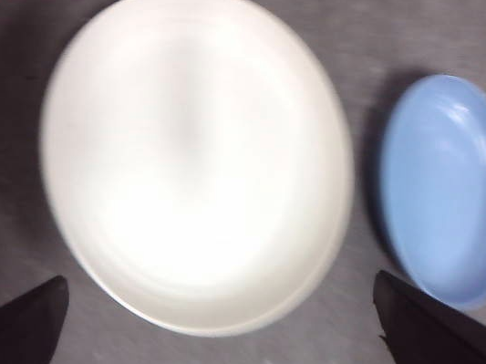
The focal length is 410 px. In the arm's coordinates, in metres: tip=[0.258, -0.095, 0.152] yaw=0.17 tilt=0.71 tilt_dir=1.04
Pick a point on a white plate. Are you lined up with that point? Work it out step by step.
White plate: at (196, 161)
Where the gripper would land if it went straight down: (118, 271)
Error right in the image ≈ 0.050 m
Error up in the image ≈ 0.068 m
Image right, in the arm's axes = (cos(yaw), sin(yaw)) = (cos(0.17), sin(0.17)) = (0.986, 0.169)
Image up, in the arm's axes = (-sin(yaw), cos(yaw)) = (-0.169, 0.986)
Move = error right × image right + error up × image up = 0.050 × (0.986, 0.169) + 0.068 × (-0.169, 0.986) = (0.038, 0.075) m
Goal = tip + move = (0.258, -0.095) + (0.038, 0.075) = (0.296, -0.020) m
Distance to move = √(0.038² + 0.075²) = 0.084 m
Lined up (within 0.02 m)? 0.084 ≥ 0.02, so no
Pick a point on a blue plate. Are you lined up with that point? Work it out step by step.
Blue plate: at (444, 160)
Where the gripper would land if it went straight down: (118, 271)
Error right in the image ≈ 0.297 m
Error up in the image ≈ 0.094 m
Image right, in the arm's axes = (cos(yaw), sin(yaw)) = (cos(0.17), sin(0.17)) = (0.986, 0.169)
Image up, in the arm's axes = (-sin(yaw), cos(yaw)) = (-0.169, 0.986)
Move = error right × image right + error up × image up = 0.297 × (0.986, 0.169) + 0.094 × (-0.169, 0.986) = (0.277, 0.143) m
Goal = tip + move = (0.258, -0.095) + (0.277, 0.143) = (0.535, 0.048) m
Distance to move = √(0.277² + 0.143²) = 0.312 m
Lined up (within 0.02 m)? 0.312 ≥ 0.02, so no
